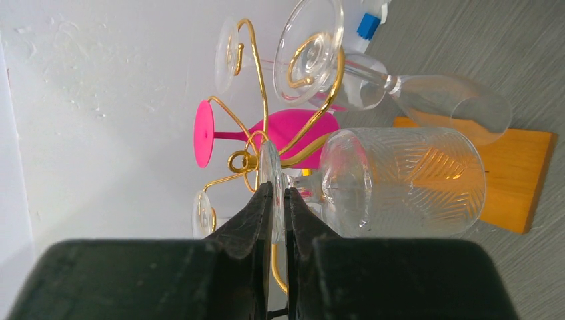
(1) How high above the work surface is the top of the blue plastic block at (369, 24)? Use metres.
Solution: 0.016 m.
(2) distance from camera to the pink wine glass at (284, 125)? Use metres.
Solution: 0.348 m.
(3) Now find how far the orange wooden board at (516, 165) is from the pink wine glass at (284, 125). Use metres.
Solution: 0.280 m.
